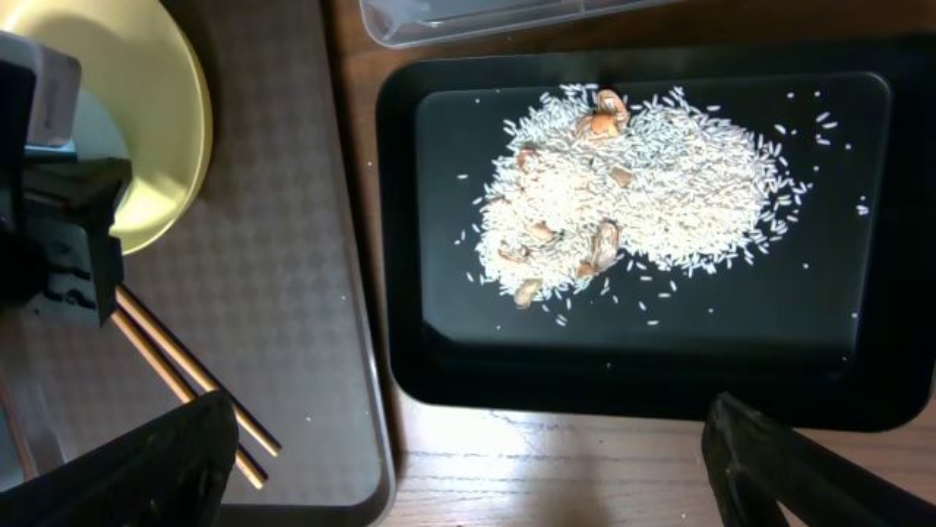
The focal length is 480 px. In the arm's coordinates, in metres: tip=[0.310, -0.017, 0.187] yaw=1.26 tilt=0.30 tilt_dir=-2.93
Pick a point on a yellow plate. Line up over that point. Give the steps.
Yellow plate: at (122, 35)
Spot straight below the gripper: (515, 266)
Gap right in the image ≈ -0.249 m
Gap up in the image ≈ 0.140 m
Image right, in the arm's axes = (cos(yaw), sin(yaw)) = (cos(1.26), sin(1.26)) = (0.306, 0.952)
Image up, in the arm's axes = (-sin(yaw), cos(yaw)) = (-0.952, 0.306)
Move = gap right × image right + gap up × image up = -0.249 × (0.306, 0.952) + 0.140 × (-0.952, 0.306) = (-0.209, -0.194) m
New position = tip + move = (0.310, -0.017) + (-0.209, -0.194) = (0.101, -0.211) m
Distance to move = √((-0.209)² + (-0.194)²) = 0.285 m
Lined up before the move (within 0.02 m)? 0.285 ≥ 0.02, so no
